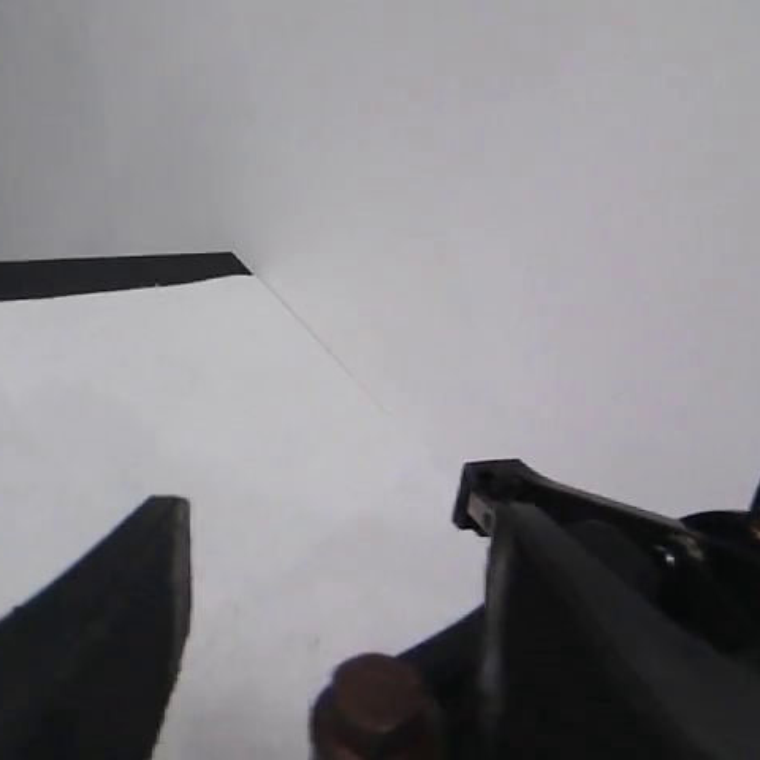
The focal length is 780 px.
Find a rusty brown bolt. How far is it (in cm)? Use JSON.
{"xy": [376, 711], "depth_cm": 12.9}
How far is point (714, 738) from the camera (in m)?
0.063
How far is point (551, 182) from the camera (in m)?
0.681
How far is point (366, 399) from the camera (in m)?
0.816
